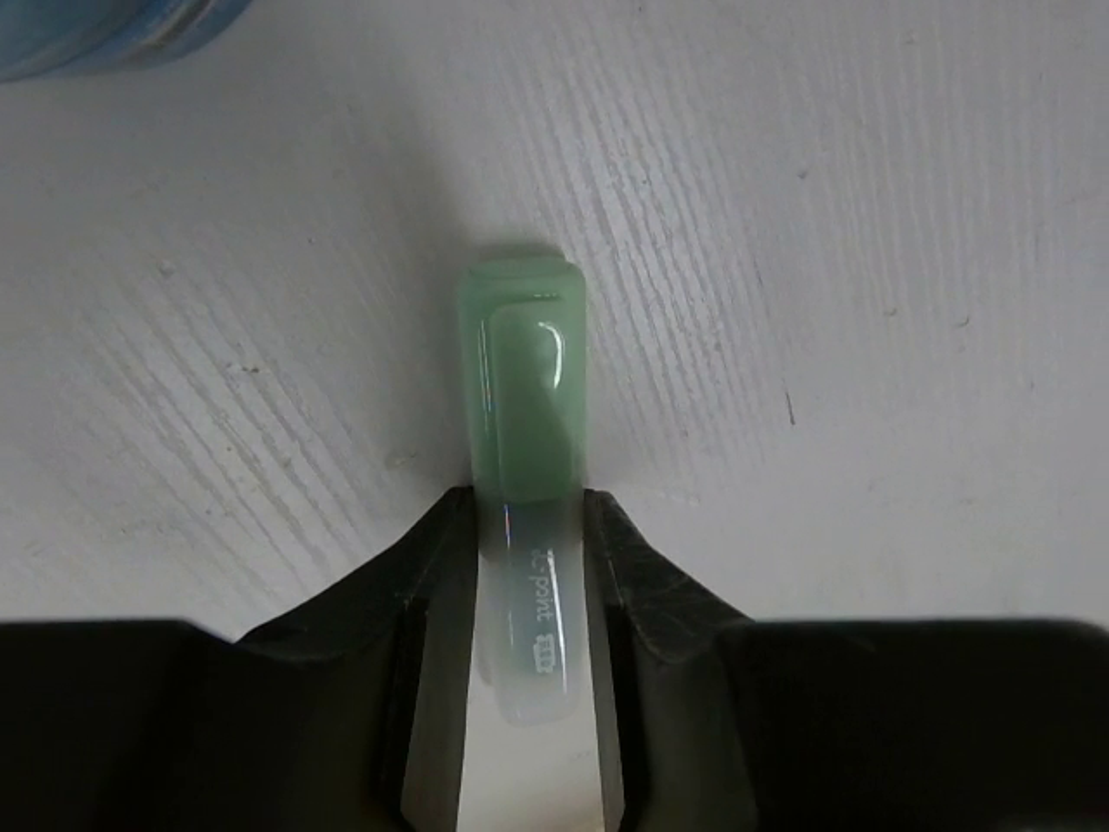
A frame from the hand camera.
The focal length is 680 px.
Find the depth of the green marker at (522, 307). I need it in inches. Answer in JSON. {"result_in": 5}
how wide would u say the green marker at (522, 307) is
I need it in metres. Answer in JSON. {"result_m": 0.02}
